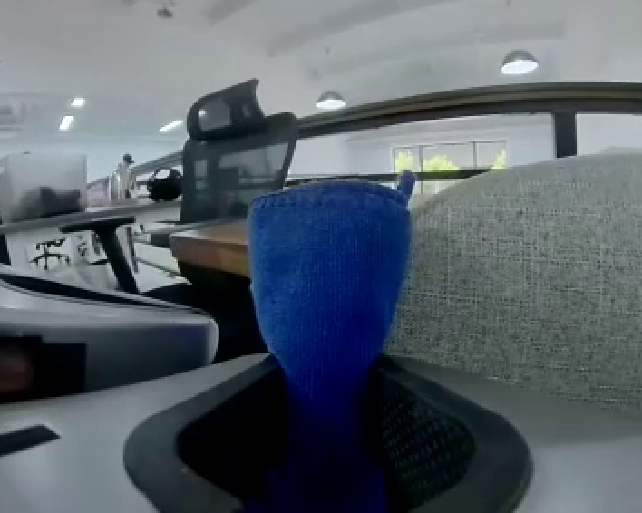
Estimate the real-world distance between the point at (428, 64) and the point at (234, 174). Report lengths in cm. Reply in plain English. The point at (428, 64) and the point at (234, 174) sit about 532.9cm from each other.
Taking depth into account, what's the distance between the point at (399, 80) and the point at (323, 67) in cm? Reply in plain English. The real-world distance between the point at (399, 80) and the point at (323, 67) is approximately 162.9cm.
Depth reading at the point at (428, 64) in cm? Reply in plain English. The distance from the camera to the point at (428, 64) is 424.1cm.
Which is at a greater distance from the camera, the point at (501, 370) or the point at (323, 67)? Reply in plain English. Of the point at (501, 370) and the point at (323, 67), the more distant from the viewpoint is the point at (323, 67).
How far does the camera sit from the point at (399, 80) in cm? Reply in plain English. The picture puts the point at (399, 80) at a depth of 487.8cm.
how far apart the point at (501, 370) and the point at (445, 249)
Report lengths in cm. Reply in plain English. A straight line from the point at (501, 370) to the point at (445, 249) would be 5.2cm long.
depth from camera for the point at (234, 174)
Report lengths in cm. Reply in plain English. From the lens, the point at (234, 174) is about 83.7cm away.
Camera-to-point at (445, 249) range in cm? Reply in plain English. The camera is separated from the point at (445, 249) by 10.0cm.
